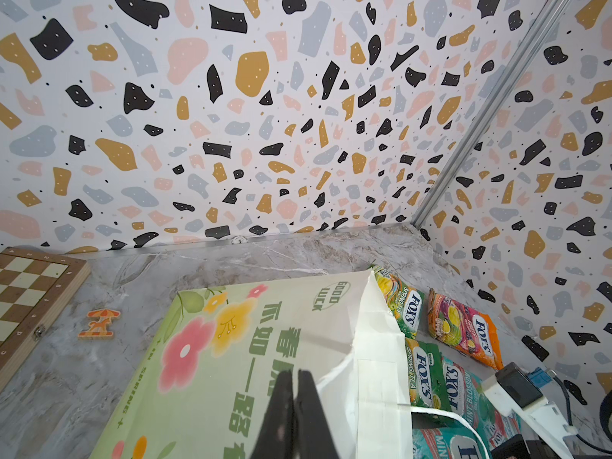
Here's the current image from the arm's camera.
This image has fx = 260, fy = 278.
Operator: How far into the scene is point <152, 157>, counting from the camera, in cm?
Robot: Depth: 44.8 centimetres.
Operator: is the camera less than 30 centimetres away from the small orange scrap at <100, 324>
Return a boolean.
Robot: False
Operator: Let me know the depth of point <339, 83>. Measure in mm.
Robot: That's 510 millimetres.
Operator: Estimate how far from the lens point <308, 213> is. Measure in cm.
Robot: It's 69.5 centimetres away.
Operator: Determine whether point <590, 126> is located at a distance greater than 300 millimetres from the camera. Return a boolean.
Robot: True
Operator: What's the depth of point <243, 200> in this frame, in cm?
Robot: Somewhere near 58.5 centimetres.
